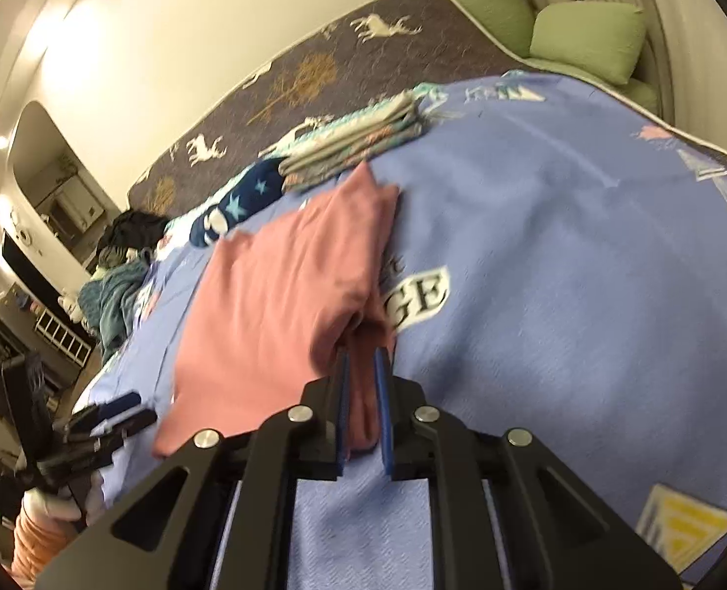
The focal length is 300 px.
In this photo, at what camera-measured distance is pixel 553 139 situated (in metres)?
0.260

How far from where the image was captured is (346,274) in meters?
0.206

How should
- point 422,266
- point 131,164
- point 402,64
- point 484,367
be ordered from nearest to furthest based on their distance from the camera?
point 484,367, point 422,266, point 402,64, point 131,164

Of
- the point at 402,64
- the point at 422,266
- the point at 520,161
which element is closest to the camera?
the point at 422,266

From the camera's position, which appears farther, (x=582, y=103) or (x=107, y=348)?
(x=107, y=348)

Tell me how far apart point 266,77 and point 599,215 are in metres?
1.377

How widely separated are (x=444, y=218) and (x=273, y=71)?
4.213 feet

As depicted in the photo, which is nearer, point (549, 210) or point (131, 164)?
point (549, 210)

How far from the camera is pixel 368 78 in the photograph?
0.899 m

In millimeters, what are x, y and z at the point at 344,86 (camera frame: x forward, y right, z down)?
(930, -67, -772)

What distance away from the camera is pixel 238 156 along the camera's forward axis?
3.585 feet

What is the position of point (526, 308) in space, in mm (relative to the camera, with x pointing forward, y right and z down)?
(144, 86, 8)

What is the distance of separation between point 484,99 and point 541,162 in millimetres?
279

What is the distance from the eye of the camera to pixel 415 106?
0.375m

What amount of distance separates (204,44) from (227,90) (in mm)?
318

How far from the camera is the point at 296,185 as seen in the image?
1.349 feet

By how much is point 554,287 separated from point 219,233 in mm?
678

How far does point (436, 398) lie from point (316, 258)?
0.459ft

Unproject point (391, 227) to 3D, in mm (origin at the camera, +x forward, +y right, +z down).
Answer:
(249, 23, -56)

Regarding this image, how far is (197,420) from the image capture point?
198 mm

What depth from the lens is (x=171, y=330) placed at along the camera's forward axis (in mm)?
352

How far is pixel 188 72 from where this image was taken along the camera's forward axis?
1033mm

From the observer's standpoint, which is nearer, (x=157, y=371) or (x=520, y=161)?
(x=520, y=161)
